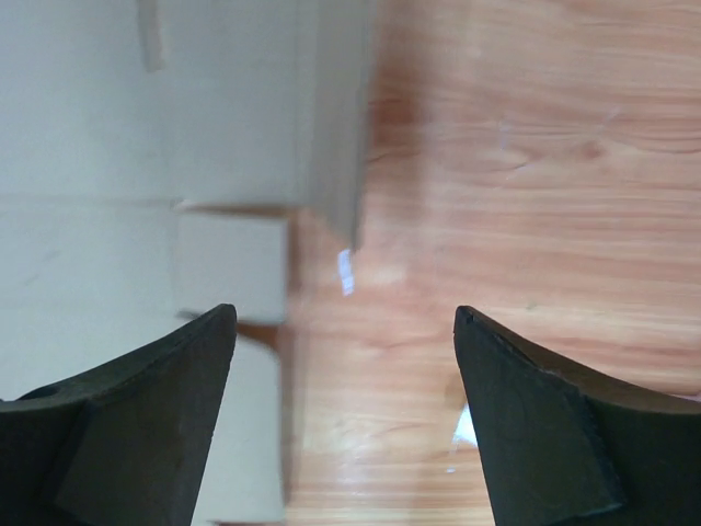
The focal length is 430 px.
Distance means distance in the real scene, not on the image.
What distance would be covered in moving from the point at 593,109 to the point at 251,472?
0.965 feet

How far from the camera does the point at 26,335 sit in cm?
23.5

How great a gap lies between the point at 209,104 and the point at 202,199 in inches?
1.77

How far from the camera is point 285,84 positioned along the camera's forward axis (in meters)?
0.188

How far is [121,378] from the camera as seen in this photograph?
0.084 metres

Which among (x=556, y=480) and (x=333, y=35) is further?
(x=333, y=35)

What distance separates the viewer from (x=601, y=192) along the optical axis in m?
0.214

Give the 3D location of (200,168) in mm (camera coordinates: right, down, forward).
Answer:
(-69, -44, 201)

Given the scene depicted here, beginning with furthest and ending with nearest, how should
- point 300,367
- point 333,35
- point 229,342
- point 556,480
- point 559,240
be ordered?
1. point 300,367
2. point 559,240
3. point 333,35
4. point 229,342
5. point 556,480

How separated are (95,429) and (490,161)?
0.627ft

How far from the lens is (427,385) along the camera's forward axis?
0.262 meters

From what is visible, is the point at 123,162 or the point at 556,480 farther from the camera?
the point at 123,162

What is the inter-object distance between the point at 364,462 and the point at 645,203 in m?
0.231

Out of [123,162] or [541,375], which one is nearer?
[541,375]

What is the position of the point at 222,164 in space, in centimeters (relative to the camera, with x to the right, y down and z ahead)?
(-5.9, -4.5, 20.1)

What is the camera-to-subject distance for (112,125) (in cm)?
19.1

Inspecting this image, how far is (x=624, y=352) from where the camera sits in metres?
0.258

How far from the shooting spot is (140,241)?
0.705ft

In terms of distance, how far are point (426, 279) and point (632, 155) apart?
0.118 meters

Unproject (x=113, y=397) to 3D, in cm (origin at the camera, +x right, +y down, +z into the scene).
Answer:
(-4.1, 2.4, 7.4)

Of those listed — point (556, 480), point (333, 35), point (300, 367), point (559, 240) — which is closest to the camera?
point (556, 480)

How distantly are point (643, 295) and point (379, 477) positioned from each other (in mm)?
204

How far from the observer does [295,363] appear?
0.251 m
